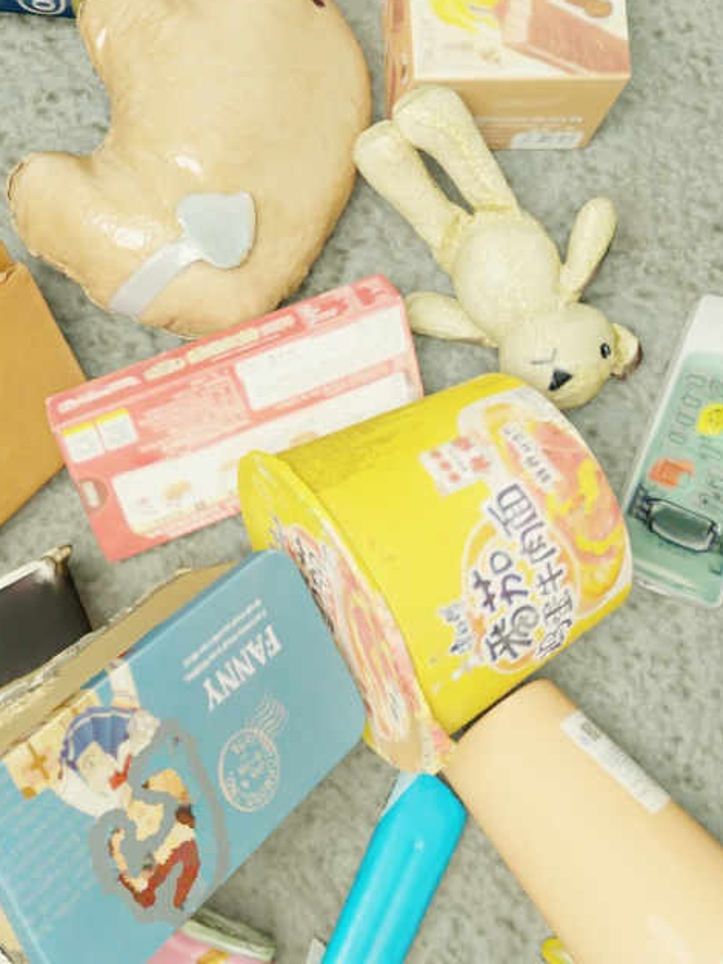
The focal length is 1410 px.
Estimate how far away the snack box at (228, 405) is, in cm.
59.4
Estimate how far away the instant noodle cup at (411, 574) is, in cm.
55.9
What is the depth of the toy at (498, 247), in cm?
59.9
